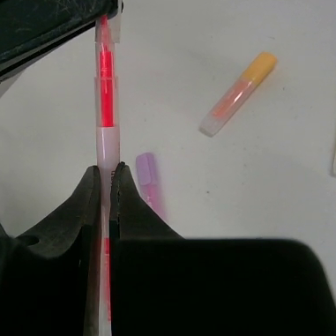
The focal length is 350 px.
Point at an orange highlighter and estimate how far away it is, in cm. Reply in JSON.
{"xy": [239, 93], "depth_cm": 40.4}
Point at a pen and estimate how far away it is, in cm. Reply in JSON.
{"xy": [104, 82], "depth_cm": 14.1}
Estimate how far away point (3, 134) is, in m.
0.614
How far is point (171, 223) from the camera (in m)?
0.377
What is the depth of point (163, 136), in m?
0.440
